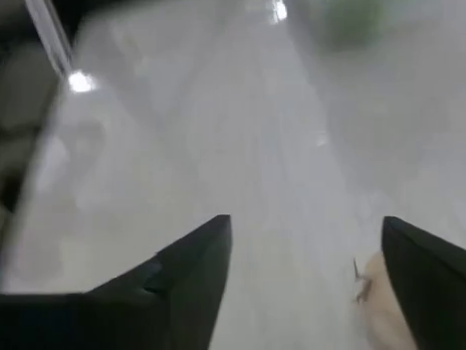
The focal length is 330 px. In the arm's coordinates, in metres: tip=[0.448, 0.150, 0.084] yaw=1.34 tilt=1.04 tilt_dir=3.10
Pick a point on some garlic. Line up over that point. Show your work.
Garlic: pixel (383, 296)
Spot straight below the gripper: (344, 295)
Gap right in the picture: about 0.019 m
Gap up in the picture: about -0.011 m
Picture right, in the arm's axes = (cos(yaw), sin(yaw)) = (cos(1.34), sin(1.34)) = (0.229, 0.973)
Picture up, in the arm's axes = (-sin(yaw), cos(yaw)) = (-0.973, 0.229)
Move = gap right * picture right + gap up * picture up = 0.019 * (0.229, 0.973) + (-0.011) * (-0.973, 0.229) = (0.015, 0.016) m
Goal = tip + move = (0.448, 0.150) + (0.015, 0.016) = (0.463, 0.166) m
Distance to move = sqrt(0.015^2 + 0.016^2) = 0.022 m
Lined up already (within 0.02 m)? 0.022 >= 0.02, so no
